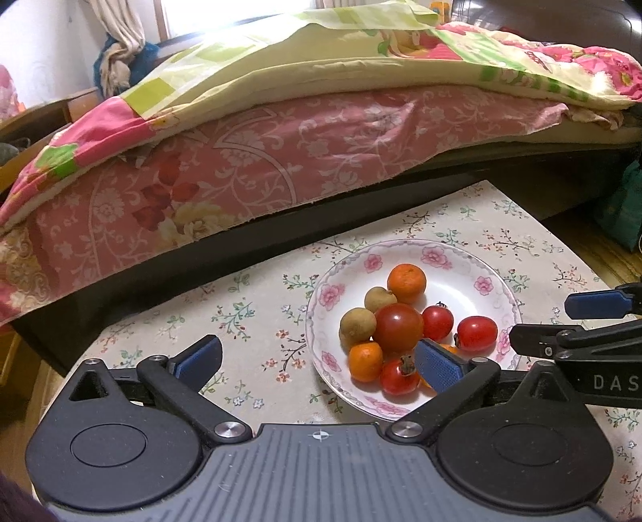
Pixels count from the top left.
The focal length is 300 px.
Which is closer to where the photo was taken from, pixel (469, 184) or pixel (390, 347)? Pixel (390, 347).
I need the depth offset of pixel (297, 222) relative to pixel (247, 356), please. I need it in centimetres. 7.7 centimetres.
Where along the depth axis is pixel (325, 346), counting from the camera (centimetres)? 23.5 centimetres.
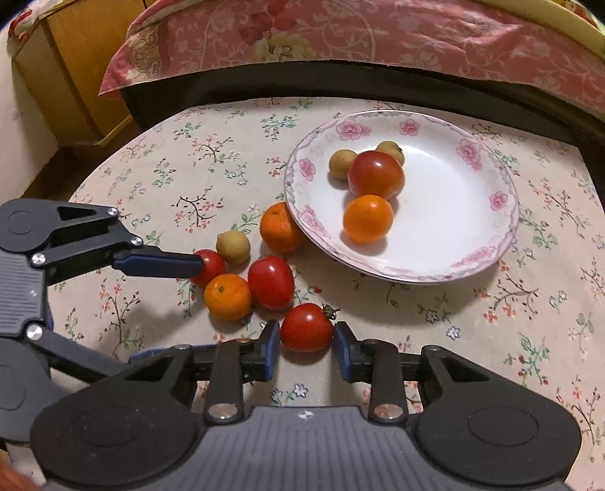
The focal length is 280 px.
Which is closer to where the photo was taken from, pixel (253, 330) or pixel (88, 227)? Pixel (88, 227).
I need the depth offset of pixel (306, 184) relative to pixel (286, 428), please. I need it in centimetres. 16.5 centimetres.
Where along the depth axis is pixel (296, 397), counting from the camera (centimetres)? 15.8 centimetres.
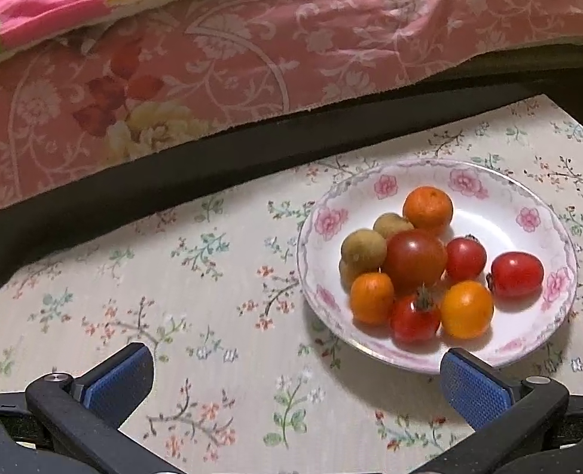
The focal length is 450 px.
Where along the depth axis is pixel (61, 277), counting from the camera (centimetres)? 34.1 centimetres.
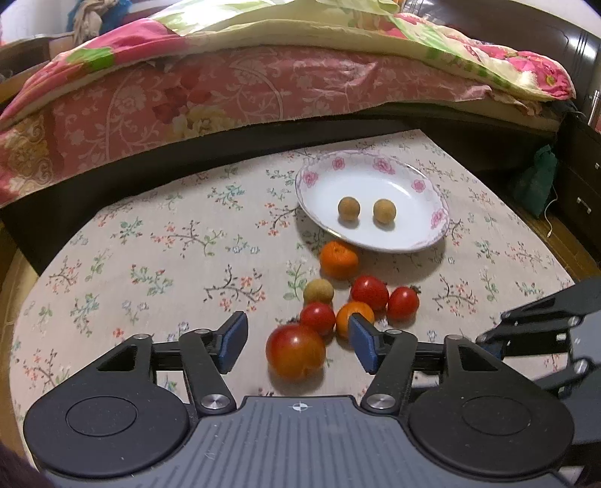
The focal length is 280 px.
Where along the depth axis is pixel (140, 133), counting from the camera (centimetres)? 29.9 centimetres.
